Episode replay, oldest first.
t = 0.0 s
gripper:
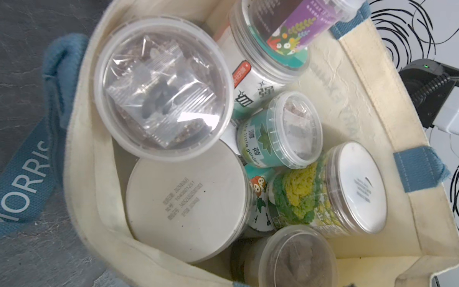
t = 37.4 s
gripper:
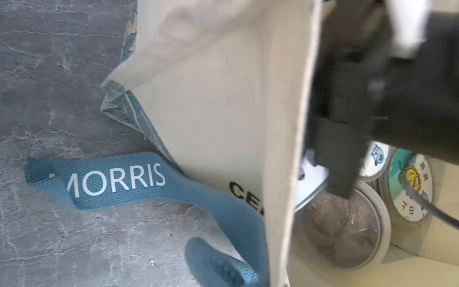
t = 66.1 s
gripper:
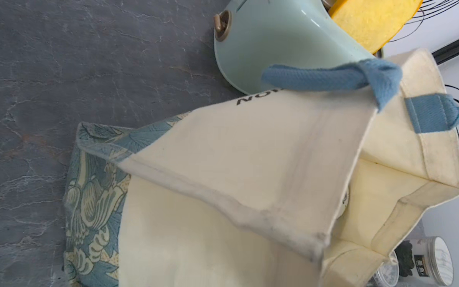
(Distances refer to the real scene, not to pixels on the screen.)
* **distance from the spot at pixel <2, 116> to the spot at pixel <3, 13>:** 10 centimetres
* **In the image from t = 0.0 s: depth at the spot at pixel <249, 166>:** 28 centimetres
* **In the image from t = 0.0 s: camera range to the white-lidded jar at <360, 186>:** 23 centimetres
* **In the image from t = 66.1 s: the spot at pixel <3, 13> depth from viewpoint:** 27 centimetres
